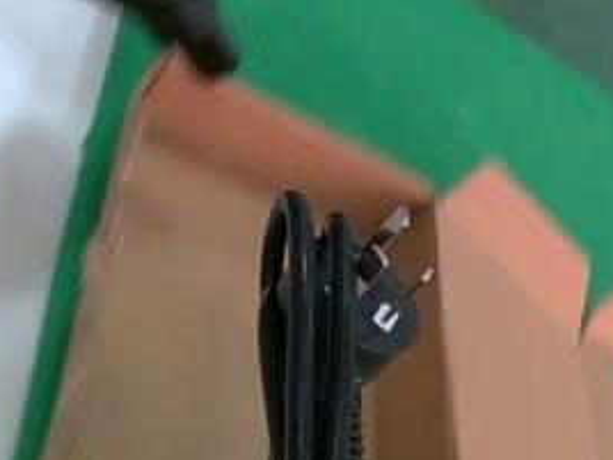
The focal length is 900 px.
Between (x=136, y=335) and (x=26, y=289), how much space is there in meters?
0.06

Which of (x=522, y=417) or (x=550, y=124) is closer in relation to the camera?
(x=522, y=417)

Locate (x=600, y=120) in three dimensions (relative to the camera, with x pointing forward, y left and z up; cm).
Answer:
(81.6, -26.1, 9.7)

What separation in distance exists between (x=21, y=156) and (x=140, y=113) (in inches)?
2.70

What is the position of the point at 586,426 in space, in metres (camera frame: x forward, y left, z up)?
(0.554, -0.173, -0.122)

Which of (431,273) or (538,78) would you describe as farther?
(538,78)

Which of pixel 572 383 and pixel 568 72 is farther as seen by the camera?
pixel 568 72

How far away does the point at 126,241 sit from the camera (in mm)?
444

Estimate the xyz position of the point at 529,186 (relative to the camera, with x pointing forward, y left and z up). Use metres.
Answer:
(0.687, -0.168, 0.032)

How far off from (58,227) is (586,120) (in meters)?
0.52

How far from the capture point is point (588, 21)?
10.003 ft

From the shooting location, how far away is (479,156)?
0.67 meters

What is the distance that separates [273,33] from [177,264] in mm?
228

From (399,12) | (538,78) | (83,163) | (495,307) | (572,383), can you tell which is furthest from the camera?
(538,78)

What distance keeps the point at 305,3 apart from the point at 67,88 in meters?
0.23

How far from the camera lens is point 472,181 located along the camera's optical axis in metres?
0.54

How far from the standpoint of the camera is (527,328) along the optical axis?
547mm

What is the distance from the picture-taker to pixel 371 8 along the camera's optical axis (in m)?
0.71

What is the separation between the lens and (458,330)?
47.5 centimetres

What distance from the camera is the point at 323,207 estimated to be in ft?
1.74

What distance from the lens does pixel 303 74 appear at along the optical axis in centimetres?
61.0

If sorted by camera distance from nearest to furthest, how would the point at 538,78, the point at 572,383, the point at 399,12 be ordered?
the point at 572,383 < the point at 399,12 < the point at 538,78

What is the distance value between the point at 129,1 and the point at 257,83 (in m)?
0.22
